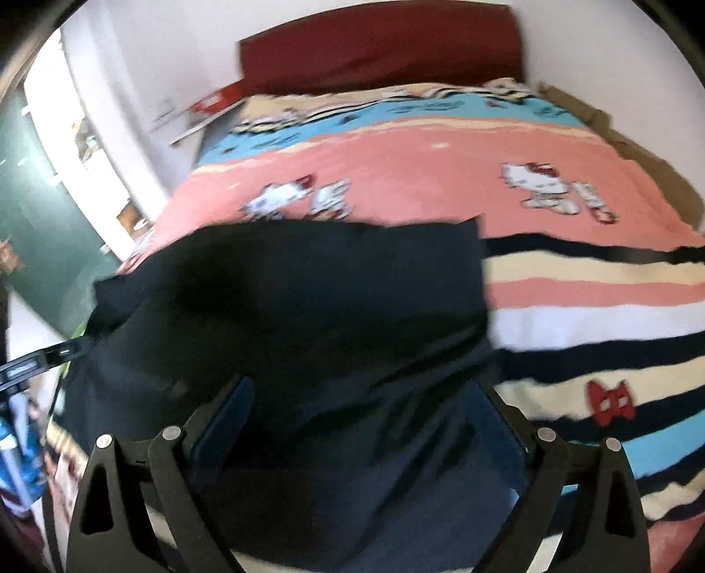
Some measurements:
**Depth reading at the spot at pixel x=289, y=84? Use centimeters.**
around 98.3 cm

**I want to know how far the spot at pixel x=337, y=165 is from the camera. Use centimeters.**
around 54.8 cm

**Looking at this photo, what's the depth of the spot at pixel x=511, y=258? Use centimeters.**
around 30.7 cm

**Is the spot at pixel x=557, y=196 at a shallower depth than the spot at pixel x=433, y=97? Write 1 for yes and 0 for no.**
1

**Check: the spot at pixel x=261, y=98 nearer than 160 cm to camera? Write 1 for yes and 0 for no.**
1

